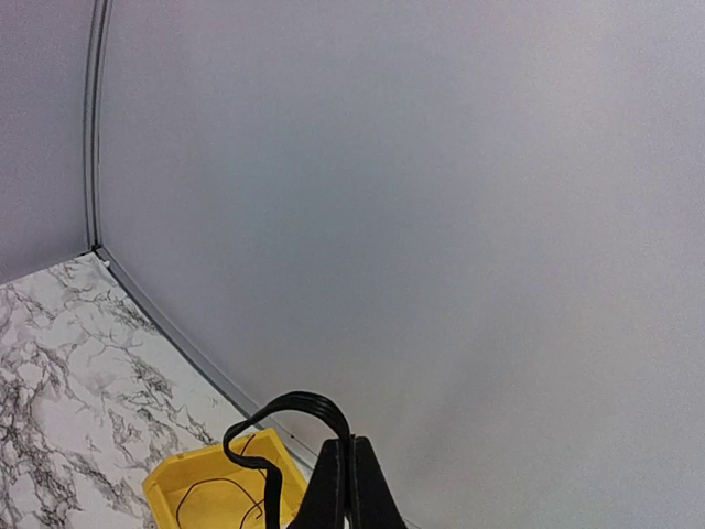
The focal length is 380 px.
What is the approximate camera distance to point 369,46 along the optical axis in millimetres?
294

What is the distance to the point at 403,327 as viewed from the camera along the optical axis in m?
0.36

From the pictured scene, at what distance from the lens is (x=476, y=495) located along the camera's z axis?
0.36m

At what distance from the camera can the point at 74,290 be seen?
62.1 cm

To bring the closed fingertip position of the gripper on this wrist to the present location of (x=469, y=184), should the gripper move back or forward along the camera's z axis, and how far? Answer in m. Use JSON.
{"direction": "forward", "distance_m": 0.190}

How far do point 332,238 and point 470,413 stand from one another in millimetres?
224

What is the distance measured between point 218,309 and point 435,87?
41.9cm

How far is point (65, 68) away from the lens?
539 millimetres

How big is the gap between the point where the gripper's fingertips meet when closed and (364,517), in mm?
34

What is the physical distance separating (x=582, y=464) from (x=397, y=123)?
1.196 feet

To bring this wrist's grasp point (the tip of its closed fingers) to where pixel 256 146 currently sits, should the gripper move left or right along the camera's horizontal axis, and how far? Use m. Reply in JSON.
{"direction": "left", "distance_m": 0.097}

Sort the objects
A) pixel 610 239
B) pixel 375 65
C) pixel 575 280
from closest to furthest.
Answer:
pixel 610 239 → pixel 575 280 → pixel 375 65

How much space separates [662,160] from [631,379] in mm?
176

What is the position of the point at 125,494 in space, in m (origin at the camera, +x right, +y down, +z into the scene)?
(-0.274, 0.291, 0.361)

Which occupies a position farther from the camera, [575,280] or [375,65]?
[375,65]

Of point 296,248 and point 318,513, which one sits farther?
point 296,248

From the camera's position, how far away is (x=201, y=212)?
0.49 metres

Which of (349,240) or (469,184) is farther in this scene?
(349,240)

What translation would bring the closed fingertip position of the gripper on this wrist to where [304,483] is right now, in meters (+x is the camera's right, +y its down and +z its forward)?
(-0.045, 0.201, 0.290)

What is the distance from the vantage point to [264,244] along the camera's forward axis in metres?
0.43

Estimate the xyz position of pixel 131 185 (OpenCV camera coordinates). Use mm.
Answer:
(-379, -137, 602)

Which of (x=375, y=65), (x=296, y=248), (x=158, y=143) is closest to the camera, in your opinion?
(x=375, y=65)

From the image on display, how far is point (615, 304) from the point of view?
240 mm

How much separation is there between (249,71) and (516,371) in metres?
0.41

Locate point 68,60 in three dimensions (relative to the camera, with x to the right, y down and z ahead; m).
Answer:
(-0.535, -0.393, 0.534)

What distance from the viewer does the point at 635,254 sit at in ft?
0.73

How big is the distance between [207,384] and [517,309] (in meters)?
0.47
